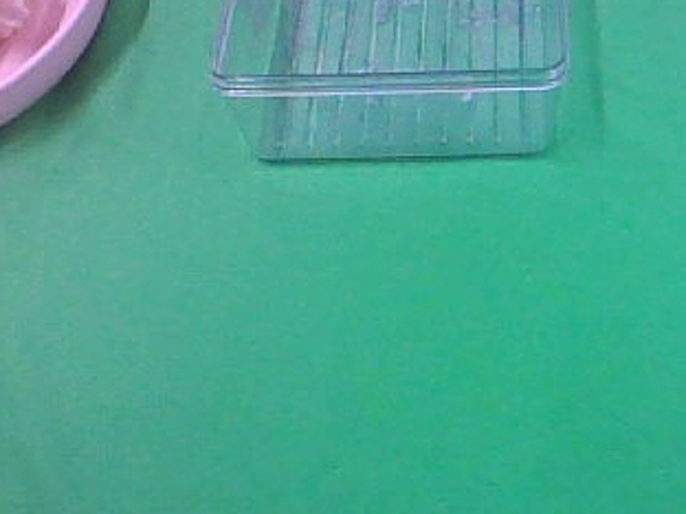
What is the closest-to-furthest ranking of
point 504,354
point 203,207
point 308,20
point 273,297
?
1. point 504,354
2. point 273,297
3. point 203,207
4. point 308,20

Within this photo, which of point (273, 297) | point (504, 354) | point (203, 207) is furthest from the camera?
point (203, 207)

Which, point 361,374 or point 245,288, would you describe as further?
point 245,288

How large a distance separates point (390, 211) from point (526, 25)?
11.5 centimetres

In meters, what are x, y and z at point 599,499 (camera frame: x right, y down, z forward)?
(0.081, 0.078, 0.342)

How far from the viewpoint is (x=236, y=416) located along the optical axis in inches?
14.98

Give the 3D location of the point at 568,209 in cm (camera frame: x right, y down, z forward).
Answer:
(8.6, -1.8, 41.3)

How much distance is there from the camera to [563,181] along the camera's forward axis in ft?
1.38

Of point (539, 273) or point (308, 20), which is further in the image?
point (308, 20)

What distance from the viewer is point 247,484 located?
1.195 feet

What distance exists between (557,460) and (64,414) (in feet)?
0.55

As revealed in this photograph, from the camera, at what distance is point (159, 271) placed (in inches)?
16.63

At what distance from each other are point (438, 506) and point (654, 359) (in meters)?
0.09

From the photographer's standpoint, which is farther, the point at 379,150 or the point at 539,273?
the point at 379,150

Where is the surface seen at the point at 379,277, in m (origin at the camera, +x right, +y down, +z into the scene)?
(0.013, 0.008, 0.406)

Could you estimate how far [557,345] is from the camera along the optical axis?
1.239ft

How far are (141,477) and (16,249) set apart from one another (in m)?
0.12

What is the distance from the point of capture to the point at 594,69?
1.494 ft

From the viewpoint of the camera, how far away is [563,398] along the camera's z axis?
0.36 metres

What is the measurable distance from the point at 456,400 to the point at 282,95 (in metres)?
0.13

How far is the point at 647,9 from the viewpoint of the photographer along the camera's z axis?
47.2cm

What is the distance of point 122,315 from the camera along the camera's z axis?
0.41m

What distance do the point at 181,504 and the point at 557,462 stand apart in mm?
123
